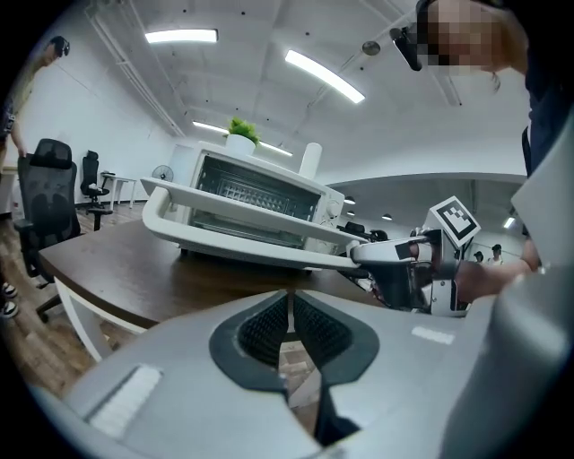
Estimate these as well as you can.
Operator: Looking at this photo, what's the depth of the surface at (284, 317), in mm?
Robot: 98 mm
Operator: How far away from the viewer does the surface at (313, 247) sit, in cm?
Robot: 37.9 cm
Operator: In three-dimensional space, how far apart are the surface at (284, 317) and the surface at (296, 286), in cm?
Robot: 22.2 cm
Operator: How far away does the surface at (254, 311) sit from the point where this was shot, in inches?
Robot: 2.9 in
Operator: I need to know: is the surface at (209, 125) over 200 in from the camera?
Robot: no
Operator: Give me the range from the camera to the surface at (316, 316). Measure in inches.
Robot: 3.2 in
